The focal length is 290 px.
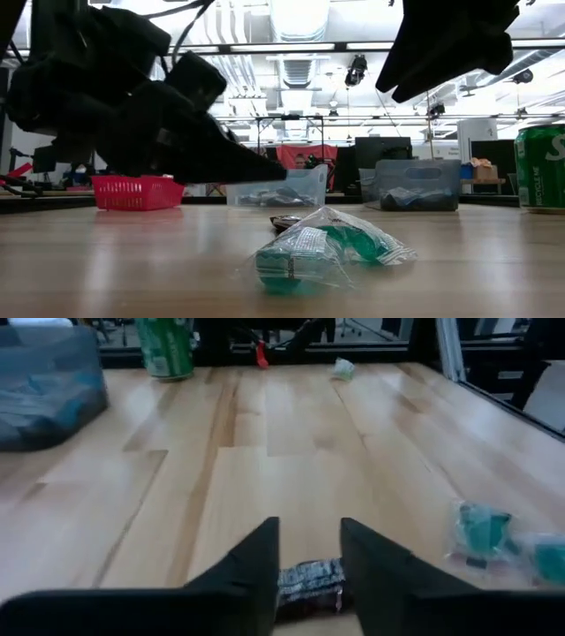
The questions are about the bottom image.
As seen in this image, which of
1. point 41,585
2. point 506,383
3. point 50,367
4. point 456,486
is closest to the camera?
point 41,585

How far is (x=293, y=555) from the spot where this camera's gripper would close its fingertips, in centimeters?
5.4

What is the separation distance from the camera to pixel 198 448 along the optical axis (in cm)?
25.4

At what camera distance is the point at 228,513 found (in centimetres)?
18.6

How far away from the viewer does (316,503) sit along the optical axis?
194mm

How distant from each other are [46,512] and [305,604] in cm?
18.0

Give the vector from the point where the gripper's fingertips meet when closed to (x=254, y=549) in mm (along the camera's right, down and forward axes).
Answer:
(-18, 0, -33)

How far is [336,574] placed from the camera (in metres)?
0.140

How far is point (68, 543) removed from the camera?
166mm

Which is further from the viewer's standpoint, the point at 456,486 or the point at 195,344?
the point at 195,344

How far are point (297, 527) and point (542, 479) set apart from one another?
0.640ft

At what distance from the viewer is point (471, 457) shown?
241 mm

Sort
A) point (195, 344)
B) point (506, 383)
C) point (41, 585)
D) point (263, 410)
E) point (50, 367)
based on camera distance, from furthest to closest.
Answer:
point (506, 383) > point (195, 344) > point (263, 410) > point (50, 367) > point (41, 585)

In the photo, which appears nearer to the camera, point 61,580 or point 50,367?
point 61,580

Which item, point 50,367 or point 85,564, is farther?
point 50,367

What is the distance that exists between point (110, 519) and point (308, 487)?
13.3 centimetres

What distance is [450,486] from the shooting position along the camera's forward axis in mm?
209

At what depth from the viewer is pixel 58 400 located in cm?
25.8

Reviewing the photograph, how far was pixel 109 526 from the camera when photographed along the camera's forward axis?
177 millimetres

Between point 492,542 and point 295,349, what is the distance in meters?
0.419

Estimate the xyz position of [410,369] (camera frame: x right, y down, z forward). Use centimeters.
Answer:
(20.6, -18.1, 46.5)

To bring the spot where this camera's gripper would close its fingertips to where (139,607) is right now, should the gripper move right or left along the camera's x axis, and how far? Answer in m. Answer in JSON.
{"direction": "left", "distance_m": 0.028}

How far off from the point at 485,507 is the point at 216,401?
0.960 ft

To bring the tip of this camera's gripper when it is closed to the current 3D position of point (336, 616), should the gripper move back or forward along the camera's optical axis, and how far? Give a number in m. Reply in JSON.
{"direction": "forward", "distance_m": 0.021}

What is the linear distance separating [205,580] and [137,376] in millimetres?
461

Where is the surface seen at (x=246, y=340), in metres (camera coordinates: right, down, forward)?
(-0.067, -0.243, 0.498)

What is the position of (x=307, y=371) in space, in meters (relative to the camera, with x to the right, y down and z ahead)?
(0.036, -0.171, 0.450)
